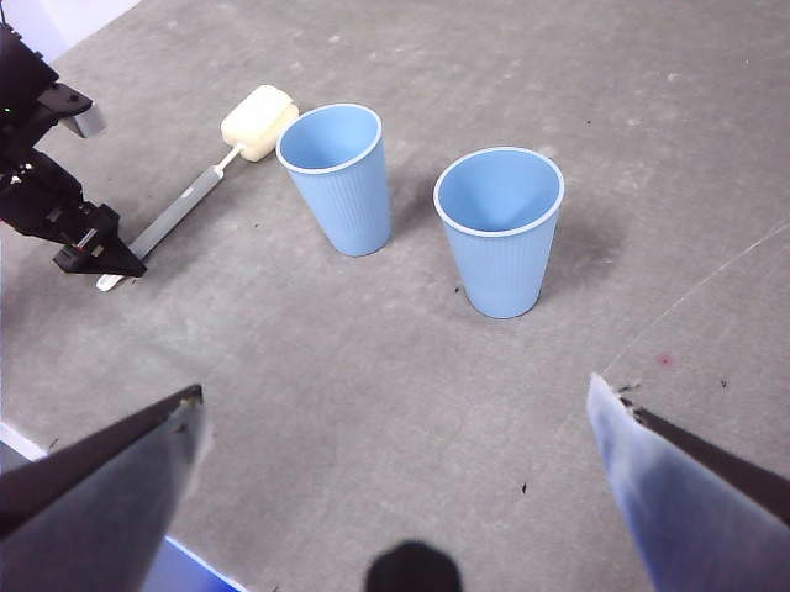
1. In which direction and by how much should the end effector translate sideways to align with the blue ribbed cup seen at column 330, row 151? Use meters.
Left: 0.061 metres
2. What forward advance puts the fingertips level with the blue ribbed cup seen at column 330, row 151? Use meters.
0.361 metres
